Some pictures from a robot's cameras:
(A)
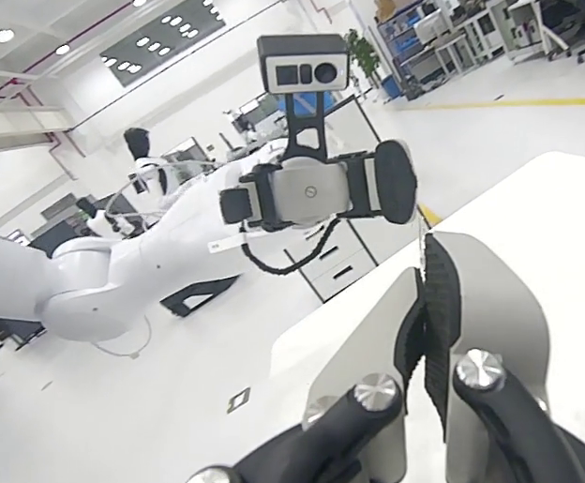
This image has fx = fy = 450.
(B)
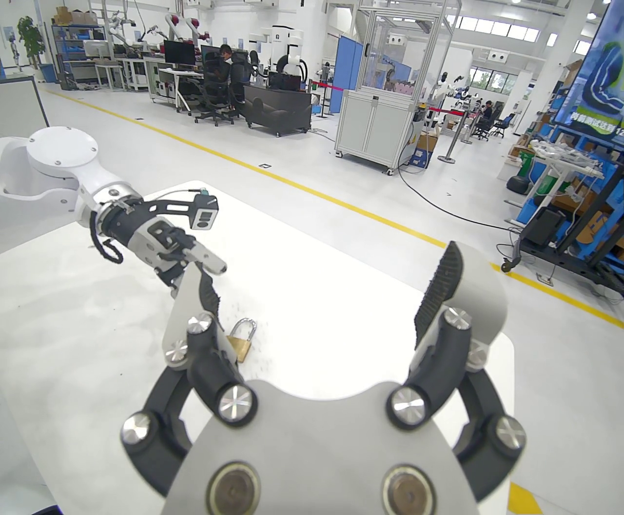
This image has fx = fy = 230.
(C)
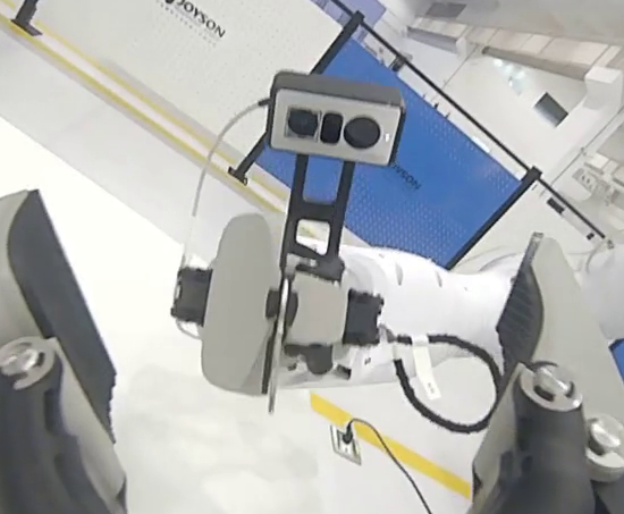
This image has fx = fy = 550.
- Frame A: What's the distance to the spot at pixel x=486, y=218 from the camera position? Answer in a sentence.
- The distance between the lens and the spot at pixel x=486, y=218 is 0.68 m.
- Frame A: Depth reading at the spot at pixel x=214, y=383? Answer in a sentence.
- The distance from the camera to the spot at pixel x=214, y=383 is 2.88 m.
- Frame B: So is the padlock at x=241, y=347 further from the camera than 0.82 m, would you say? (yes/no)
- no
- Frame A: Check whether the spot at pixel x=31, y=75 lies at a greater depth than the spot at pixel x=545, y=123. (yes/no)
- yes
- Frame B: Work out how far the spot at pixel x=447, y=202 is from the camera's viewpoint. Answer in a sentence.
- The distance between the lens and the spot at pixel x=447, y=202 is 2.80 m.
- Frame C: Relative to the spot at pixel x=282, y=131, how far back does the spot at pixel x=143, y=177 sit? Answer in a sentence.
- The range offset of the spot at pixel x=143, y=177 beyond the spot at pixel x=282, y=131 is 2.26 m.
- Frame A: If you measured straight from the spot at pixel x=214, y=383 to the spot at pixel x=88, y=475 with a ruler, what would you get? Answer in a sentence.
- The segment joining the spot at pixel x=214, y=383 and the spot at pixel x=88, y=475 has a length of 0.94 m.
